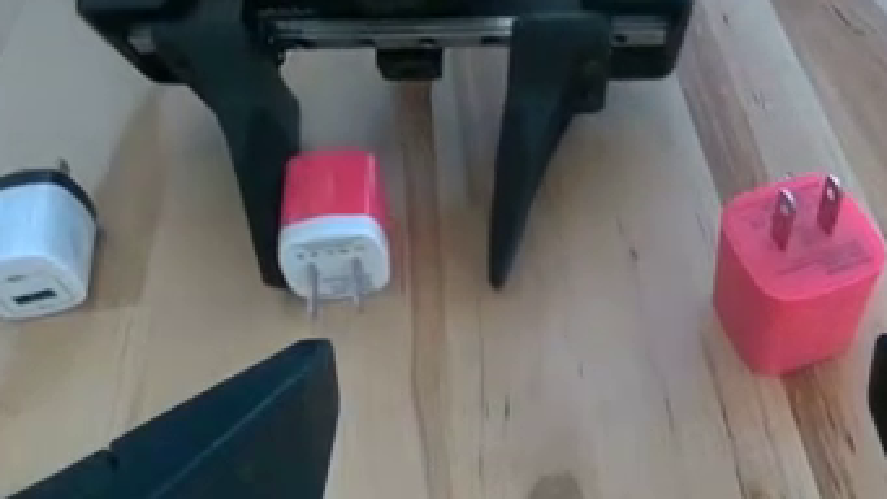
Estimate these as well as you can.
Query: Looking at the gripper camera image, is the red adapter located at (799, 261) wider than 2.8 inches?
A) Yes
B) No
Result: B
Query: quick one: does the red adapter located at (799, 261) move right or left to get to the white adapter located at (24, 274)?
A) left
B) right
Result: A
